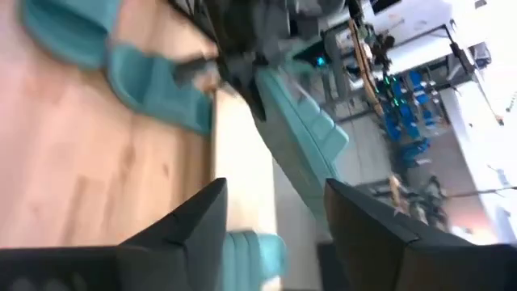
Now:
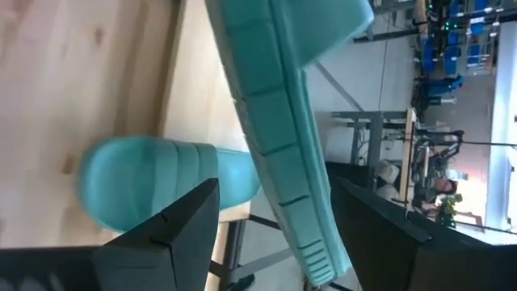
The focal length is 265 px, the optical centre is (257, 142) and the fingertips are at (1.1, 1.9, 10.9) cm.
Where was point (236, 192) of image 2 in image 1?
[268, 266]
